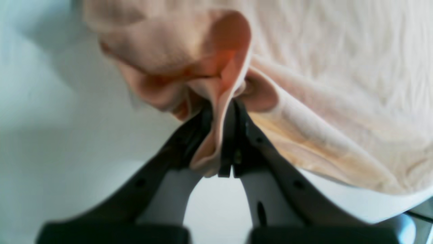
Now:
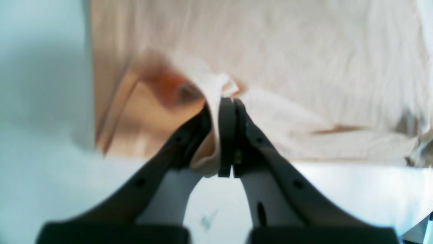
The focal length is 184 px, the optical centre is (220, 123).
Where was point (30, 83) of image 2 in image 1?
out of view
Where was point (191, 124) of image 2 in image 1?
on the gripper
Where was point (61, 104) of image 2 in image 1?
out of view
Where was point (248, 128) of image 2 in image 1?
on the gripper
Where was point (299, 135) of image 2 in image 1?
[340, 40]
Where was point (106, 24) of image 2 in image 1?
out of view
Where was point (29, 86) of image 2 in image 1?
out of view
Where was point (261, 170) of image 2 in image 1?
on the gripper
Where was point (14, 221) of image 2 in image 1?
out of view
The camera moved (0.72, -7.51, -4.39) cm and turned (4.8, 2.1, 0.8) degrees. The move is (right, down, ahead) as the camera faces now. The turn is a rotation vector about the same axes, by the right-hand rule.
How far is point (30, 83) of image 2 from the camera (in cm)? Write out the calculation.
Match in image 1: out of view, so can't triangulate
Depth by eye ≈ 12.3 cm
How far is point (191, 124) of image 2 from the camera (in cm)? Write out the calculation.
Match in image 1: it moves with the camera, so can't triangulate
Depth by eye ≈ 9.8 cm
